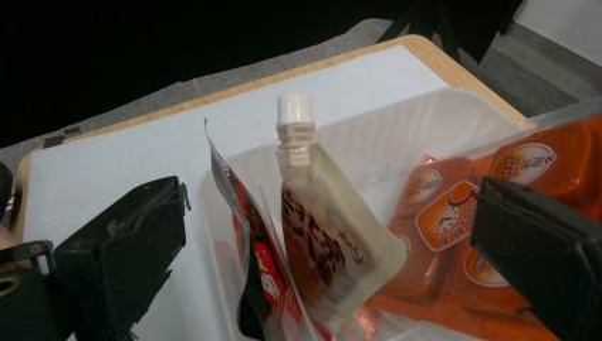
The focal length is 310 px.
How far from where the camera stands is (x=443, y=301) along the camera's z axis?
179 mm

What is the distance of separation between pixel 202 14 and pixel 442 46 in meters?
0.95

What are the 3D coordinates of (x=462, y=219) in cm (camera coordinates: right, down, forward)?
(10.5, 3.2, 19.9)

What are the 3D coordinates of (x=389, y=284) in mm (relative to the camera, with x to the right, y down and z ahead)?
(62, 79, 212)

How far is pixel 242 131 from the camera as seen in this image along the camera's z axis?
0.36m

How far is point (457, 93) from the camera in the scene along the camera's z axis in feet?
0.84

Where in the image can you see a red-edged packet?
[256,262]

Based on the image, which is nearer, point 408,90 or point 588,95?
point 408,90

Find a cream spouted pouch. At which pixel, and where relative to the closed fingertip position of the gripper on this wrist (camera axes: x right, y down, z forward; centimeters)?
(323, 235), offset (0.2, 2.4, 3.4)

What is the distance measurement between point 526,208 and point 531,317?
0.315ft

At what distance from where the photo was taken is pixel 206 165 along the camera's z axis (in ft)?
1.10

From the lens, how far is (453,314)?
0.17 metres

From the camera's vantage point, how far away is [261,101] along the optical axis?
0.39m

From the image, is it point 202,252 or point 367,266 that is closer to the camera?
point 367,266

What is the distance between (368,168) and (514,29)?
1.69 metres

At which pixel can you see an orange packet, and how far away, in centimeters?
(455,219), 20.4 centimeters

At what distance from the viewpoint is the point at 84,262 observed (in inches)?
2.21

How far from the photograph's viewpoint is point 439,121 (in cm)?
27.8

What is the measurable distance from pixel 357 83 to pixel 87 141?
33.9 centimetres
